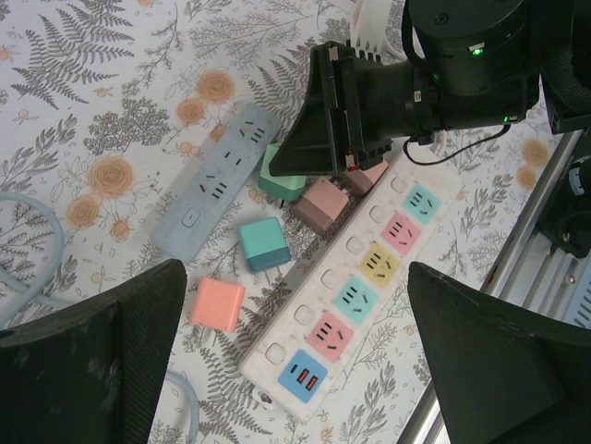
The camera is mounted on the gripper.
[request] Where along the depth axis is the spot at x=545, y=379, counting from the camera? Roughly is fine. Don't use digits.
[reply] sixty-six millimetres
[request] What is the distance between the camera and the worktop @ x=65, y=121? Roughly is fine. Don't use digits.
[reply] three hundred fifty-seven millimetres
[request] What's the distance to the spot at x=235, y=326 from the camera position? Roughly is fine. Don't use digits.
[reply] three hundred twenty-four millimetres
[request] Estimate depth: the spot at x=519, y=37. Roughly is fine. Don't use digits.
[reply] one hundred eighty-three millimetres
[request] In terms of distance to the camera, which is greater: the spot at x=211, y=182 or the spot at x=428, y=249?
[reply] the spot at x=428, y=249
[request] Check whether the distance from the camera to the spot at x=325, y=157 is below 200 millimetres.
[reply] no
